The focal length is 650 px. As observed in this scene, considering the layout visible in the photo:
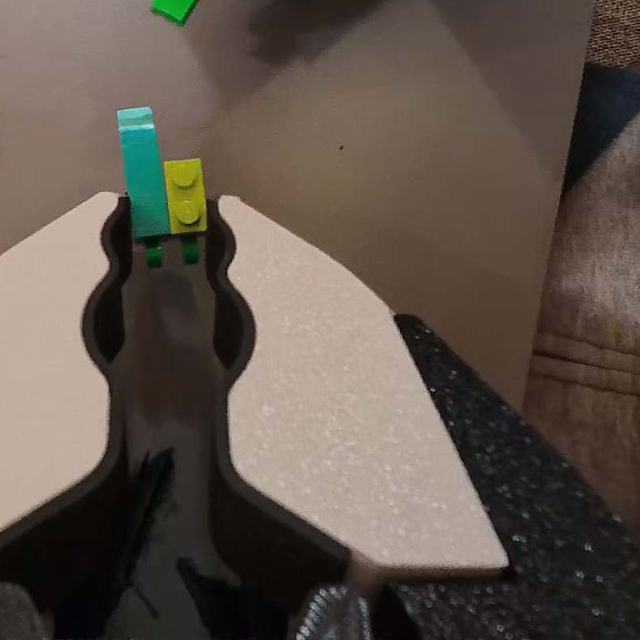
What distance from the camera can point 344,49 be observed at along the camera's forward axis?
0.185m

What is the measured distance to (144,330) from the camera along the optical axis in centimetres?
14.7

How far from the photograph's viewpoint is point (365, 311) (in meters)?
0.101

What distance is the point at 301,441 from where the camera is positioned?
0.079 meters

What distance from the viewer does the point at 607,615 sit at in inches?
2.78

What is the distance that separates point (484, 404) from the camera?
0.294 ft

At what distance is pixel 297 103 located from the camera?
176 mm
